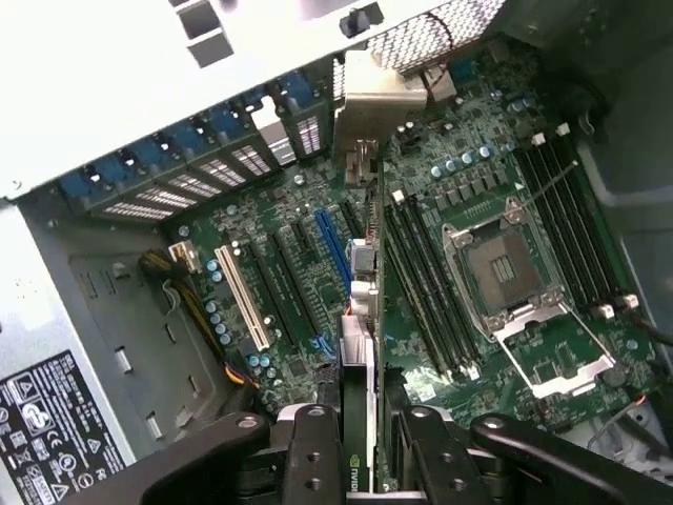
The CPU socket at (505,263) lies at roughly 33 cm from the camera.
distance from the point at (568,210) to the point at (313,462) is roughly 32 cm
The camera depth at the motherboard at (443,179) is 33 cm.
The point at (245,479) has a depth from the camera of 9 cm.
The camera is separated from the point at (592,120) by 30 cm.
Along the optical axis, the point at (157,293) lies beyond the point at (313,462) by 20 cm.
